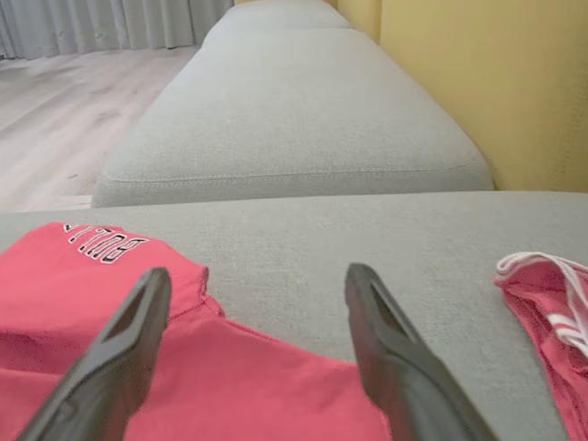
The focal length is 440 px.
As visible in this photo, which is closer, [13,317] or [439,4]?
[13,317]

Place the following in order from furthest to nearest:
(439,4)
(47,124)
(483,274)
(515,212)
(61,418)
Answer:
(47,124) > (439,4) > (515,212) > (483,274) > (61,418)

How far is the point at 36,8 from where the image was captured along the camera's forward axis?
3.273 meters

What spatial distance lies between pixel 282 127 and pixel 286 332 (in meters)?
0.434

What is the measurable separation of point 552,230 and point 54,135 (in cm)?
187.2

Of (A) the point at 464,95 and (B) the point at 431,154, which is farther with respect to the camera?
(A) the point at 464,95

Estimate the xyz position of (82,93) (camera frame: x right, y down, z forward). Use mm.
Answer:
(-1153, -693, 2323)

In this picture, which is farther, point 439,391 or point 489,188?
point 489,188

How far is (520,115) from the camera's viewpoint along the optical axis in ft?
1.931

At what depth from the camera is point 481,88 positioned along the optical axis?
2.265 feet

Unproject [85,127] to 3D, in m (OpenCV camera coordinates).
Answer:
(-0.894, -0.401, 1.827)

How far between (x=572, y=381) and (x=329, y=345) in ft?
0.389

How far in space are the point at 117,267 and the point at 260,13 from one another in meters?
1.888

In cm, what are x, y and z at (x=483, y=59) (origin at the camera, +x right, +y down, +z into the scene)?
(28.0, -23.9, 69.1)

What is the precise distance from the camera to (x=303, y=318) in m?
0.267

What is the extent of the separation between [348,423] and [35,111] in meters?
2.382

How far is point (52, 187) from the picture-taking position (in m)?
1.331

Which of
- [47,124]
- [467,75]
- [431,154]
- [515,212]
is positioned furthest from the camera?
[47,124]

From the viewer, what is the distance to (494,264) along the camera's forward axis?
12.70 inches

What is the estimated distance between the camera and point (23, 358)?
19.0 cm

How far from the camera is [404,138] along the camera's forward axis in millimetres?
618

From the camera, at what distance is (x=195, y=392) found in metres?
0.195

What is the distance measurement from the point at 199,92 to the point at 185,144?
0.732 feet
